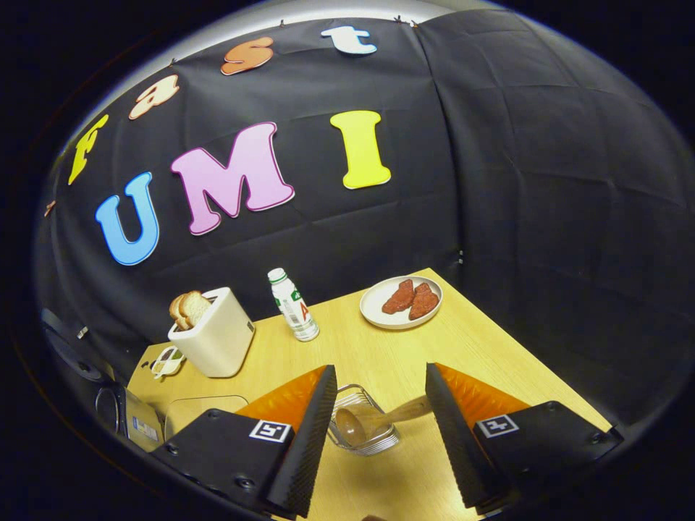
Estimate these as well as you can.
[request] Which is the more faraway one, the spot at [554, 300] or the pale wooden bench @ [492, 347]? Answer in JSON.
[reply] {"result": "spot at [554, 300]"}
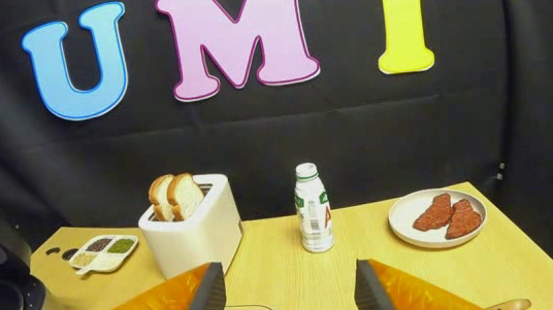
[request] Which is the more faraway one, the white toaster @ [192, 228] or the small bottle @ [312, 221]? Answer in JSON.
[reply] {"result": "small bottle"}
